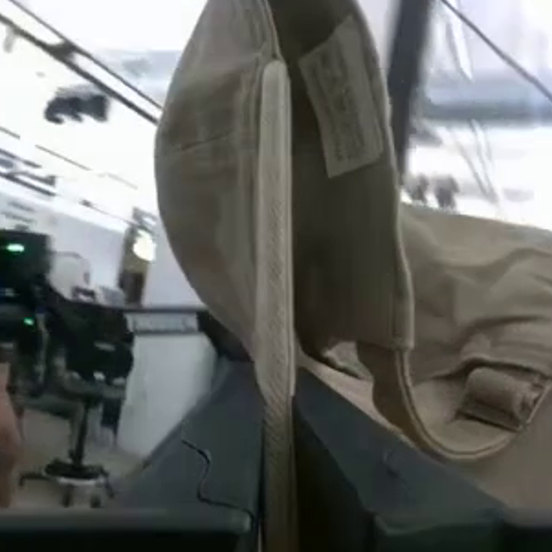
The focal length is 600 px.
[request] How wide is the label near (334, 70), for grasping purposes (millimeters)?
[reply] The span of the label near (334, 70) from edge to edge is 13 mm.
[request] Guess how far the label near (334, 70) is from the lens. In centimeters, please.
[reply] The camera sees the label near (334, 70) at a depth of 13.0 cm.
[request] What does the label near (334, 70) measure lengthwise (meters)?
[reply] The estimate for the length of the label near (334, 70) is 0.028 m.
